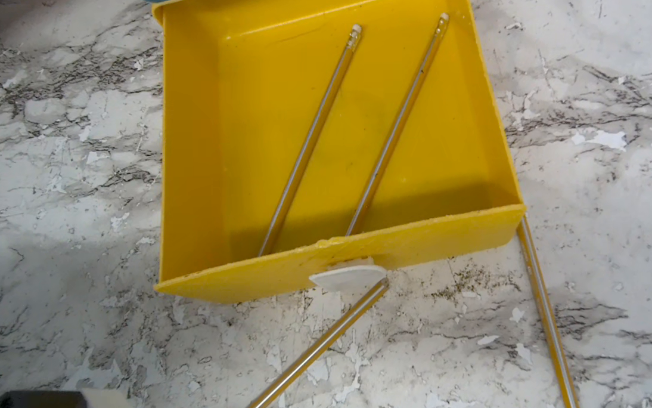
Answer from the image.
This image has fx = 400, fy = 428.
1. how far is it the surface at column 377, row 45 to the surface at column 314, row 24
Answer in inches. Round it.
2 inches
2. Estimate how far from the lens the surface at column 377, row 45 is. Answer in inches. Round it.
12 inches
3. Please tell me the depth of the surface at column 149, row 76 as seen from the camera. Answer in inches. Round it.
14 inches
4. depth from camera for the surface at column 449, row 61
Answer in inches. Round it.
11 inches
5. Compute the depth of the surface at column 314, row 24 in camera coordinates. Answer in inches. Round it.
13 inches
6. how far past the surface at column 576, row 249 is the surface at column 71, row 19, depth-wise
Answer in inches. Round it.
8 inches
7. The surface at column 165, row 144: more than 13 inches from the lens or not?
No
